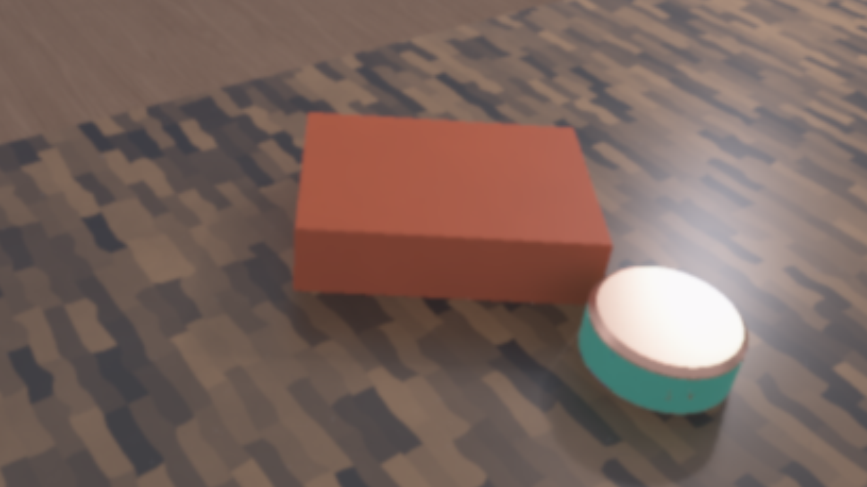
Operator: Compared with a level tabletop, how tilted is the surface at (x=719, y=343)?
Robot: Roughly 0 degrees
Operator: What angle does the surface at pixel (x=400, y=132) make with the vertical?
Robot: Roughly 90 degrees
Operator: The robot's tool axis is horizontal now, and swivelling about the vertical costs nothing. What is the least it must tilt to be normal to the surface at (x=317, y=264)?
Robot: Roughly 0 degrees
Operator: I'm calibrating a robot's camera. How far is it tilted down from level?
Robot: Roughly 38 degrees
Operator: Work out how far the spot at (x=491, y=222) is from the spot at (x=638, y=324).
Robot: Roughly 100 millimeters
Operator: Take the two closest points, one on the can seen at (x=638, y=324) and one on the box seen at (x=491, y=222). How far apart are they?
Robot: Roughly 6 millimeters
